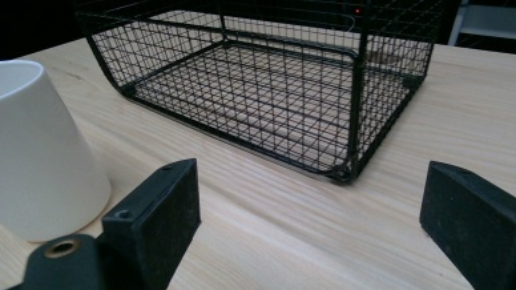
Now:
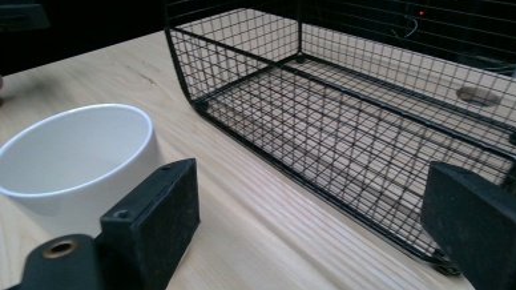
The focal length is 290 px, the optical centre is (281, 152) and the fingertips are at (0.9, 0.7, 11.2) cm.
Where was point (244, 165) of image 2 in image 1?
[167, 132]
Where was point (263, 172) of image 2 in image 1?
[185, 134]
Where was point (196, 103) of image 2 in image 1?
[123, 88]
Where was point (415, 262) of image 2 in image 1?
[315, 180]
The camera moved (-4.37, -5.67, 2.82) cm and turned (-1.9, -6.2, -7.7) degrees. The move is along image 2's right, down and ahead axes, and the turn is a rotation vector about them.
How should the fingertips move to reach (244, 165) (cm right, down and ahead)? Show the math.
In image 1: (167, 132)
Lens distortion: small
With the camera's turn undone = (167, 132) rotated by (1.9, 6.2, 7.7) degrees = (206, 111)
Parallax in y = 111 − 165 = -54 px
Pixels from centre = 111 − 152 = -41 px
Depth = (focal length × move down − pixels from centre × move ahead) / parallax = (290 × (-5.67) − (-41) × 2.82) / (-54) = (-1644.3 − (-115.62)) / (-54) = -1528.68 / (-54) = 28.3 cm
Right of the camera = (x − centre x) × depth / focal length = (244 − 281) × 28.3 / 290 = -3.6 cm
Down from the camera = (y − centre y) × depth / focal length = (165 − 152) × 28.3 / 290 = 1.3 cm
From the fingertips = (right, down, depth) − fingertips = (-3.6, 1.3, 28.3) − (0.9, 0.7, 11.2) = (-4.5, 0.6, 17.1) cm
Would closing now pinch that exact spot? no
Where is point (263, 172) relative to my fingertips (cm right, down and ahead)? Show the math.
In image 1: (185, 134)
Lens distortion: small
With the camera's turn undone = (185, 134) rotated by (1.9, 6.2, 7.7) degrees = (222, 115)
Parallax in y = 115 − 172 = -57 px
Pixels from centre = 115 − 152 = -37 px
Depth = (focal length × move down − pixels from centre × move ahead) / parallax = (290 × (-5.67) − (-37) × 2.82) / (-57) = (-1644.3 − (-104.34)) / (-57) = -1539.96 / (-57) = 27.0 cm
Right of the camera = (x − centre x) × depth / focal length = (263 − 281) × 27.0 / 290 = -1.7 cm
Down from the camera = (y − centre y) × depth / focal length = (172 − 152) × 27.0 / 290 = 1.9 cm
From the fingertips = (right, down, depth) − fingertips = (-1.7, 1.9, 27.0) − (0.9, 0.7, 11.2) = (-2.6, 1.2, 15.8) cm
Would closing now pinch that exact spot? no
